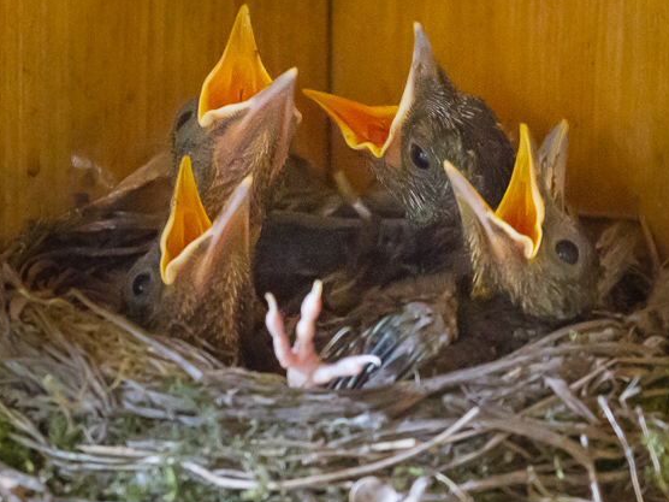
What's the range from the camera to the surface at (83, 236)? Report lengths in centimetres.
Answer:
30.2 centimetres from the camera.
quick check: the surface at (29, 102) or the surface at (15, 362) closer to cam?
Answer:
The surface at (15, 362) is in front.
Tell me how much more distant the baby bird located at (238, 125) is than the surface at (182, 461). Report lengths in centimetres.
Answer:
Estimated 5.7 centimetres.
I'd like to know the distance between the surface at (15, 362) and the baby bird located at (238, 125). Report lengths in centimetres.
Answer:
I'd say 6.6 centimetres.
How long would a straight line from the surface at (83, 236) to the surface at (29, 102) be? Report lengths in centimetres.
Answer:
roughly 3.0 centimetres
